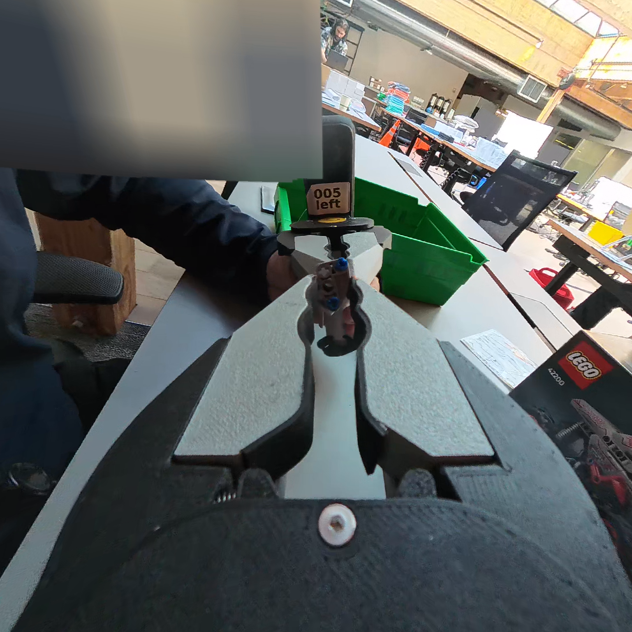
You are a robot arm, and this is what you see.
Measured from the camera, the spot at (x=254, y=457) is 0.066 m away.
Of the spot at (x=365, y=202) and the spot at (x=589, y=246), the shallower in depth is the spot at (x=365, y=202).
Between the spot at (x=383, y=396) and the spot at (x=11, y=532), the nearer to the camera turns out to be the spot at (x=383, y=396).
The distance from the camera to the spot at (x=334, y=78) exceeds that to the spot at (x=229, y=449) by 3.149 m.
